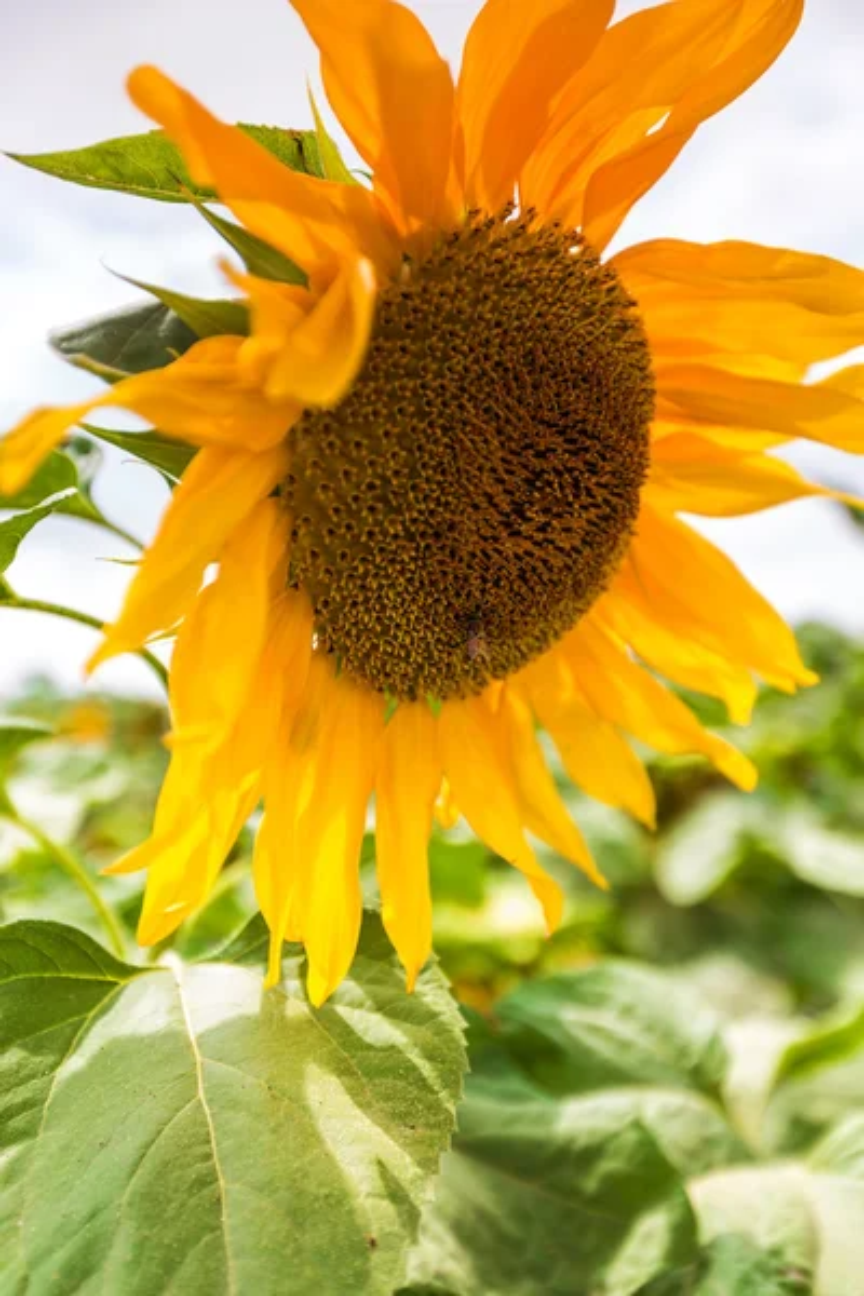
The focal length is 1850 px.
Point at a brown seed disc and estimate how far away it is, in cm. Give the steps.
Location: (476, 463)
Edges: (385, 692), (562, 230)
Size in the image = √((562 − 385)² + (692 − 230)²) = 495 px
Real size ≈ 15.3 cm
Depth = focal length × real size / size in the image = 1850 × 15.3 / 495 = 57.2 cm
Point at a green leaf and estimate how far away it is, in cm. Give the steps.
Location: (163, 163)
Edges: (14, 160), (316, 152)
Size in the image = √((316 − 14)² + (160 − 152)²) = 302 px
Real size ≈ 8.8 cm
Depth = focal length × real size / size in the image = 1850 × 8.8 / 302 = 53.9 cm
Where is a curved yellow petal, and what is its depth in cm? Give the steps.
Location: (281, 763)
Edges: (273, 983), (290, 590)
Size in the image = √((290 − 273)² + (983 − 590)²) = 393 px
Real size ≈ 12.2 cm
Depth = focal length × real size / size in the image = 1850 × 12.2 / 393 = 57.4 cm
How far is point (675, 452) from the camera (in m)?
0.637
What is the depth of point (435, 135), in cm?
54.0
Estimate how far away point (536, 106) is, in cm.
55.6
